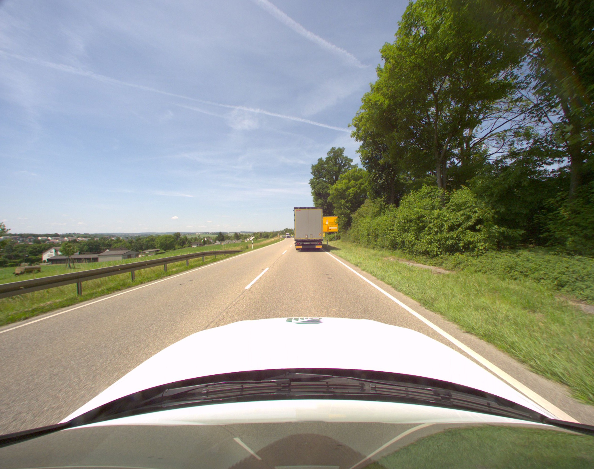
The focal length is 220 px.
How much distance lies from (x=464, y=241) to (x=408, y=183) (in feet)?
73.4

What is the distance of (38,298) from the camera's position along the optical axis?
6.91 meters

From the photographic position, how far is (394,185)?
2361 centimetres

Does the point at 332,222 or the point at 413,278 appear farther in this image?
the point at 332,222

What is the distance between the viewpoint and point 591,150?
6.27 metres

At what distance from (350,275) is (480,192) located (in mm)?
6584

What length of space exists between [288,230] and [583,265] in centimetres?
1594

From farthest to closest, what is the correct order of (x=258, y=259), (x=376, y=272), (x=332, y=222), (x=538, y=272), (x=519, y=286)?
(x=332, y=222) → (x=258, y=259) → (x=376, y=272) → (x=538, y=272) → (x=519, y=286)

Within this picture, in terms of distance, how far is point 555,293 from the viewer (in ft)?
17.2

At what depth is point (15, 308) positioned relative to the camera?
20.4 ft

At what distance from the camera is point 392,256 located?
45.4 feet

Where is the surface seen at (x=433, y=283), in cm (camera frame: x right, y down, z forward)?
(363, 137, 610)

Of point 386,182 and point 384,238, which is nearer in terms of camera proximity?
point 384,238

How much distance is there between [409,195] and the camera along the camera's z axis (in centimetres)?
1602

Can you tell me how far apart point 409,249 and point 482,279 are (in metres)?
6.00

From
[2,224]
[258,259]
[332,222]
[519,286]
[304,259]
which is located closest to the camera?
[519,286]

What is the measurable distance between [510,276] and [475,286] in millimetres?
1692

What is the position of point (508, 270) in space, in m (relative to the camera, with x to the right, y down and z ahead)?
(6.16, 1.10, 6.59)

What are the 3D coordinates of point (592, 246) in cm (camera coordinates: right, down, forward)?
(761, 33, 580)

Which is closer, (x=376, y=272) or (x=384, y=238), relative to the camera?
(x=376, y=272)

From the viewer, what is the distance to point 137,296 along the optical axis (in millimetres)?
6107

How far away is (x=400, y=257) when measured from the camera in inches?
521

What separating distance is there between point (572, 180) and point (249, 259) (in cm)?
1706
